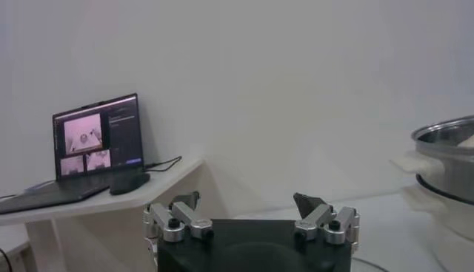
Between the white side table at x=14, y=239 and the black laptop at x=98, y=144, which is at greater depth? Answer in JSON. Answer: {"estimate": "white side table"}
